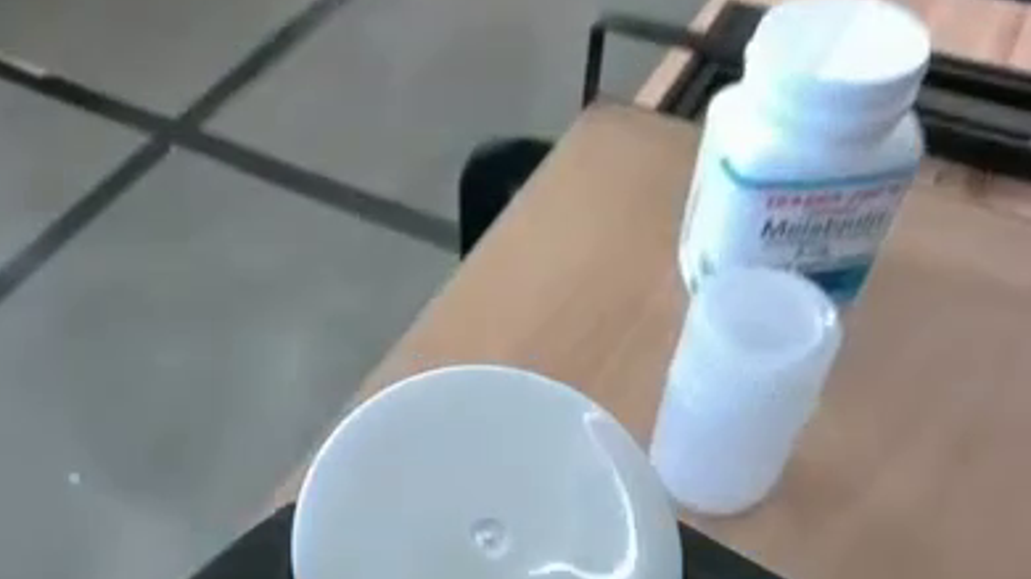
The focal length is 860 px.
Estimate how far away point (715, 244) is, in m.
0.240
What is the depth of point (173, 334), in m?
1.630
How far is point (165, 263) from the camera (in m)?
1.753
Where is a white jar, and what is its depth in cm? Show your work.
Pixel: (810, 154)
Edge pixels: (704, 126), (913, 172)
Size in pixels = sqrt((913 - 704)**2 + (172 - 126)**2) = 214 px
Physical size ~ 5.2 cm
Depth = focal length * physical size / size in pixels = 860 * 5.2 / 214 = 20.9 cm
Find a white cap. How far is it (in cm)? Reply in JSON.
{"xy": [839, 46], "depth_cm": 20.2}
